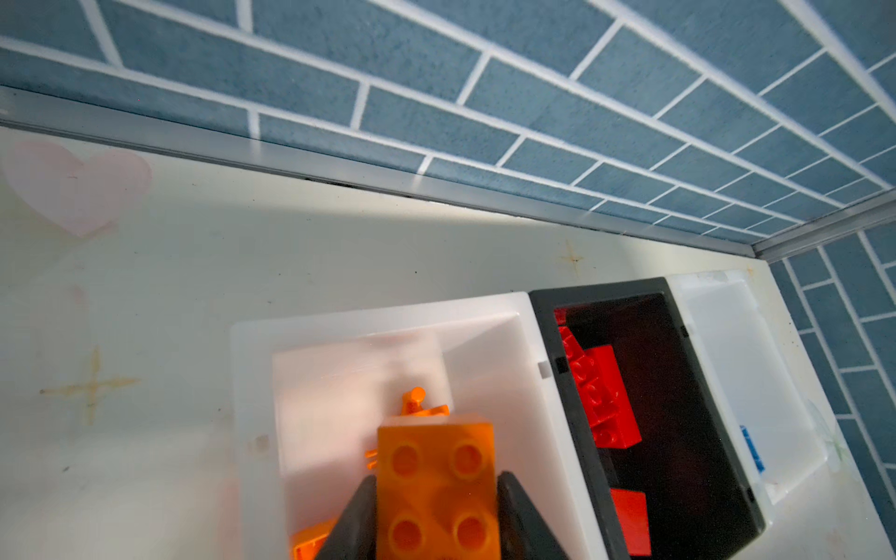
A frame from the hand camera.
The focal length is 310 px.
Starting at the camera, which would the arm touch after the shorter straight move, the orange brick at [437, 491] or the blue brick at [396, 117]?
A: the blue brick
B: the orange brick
B: the orange brick
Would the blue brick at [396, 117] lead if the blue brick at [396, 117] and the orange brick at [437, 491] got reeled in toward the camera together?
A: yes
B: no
B: no
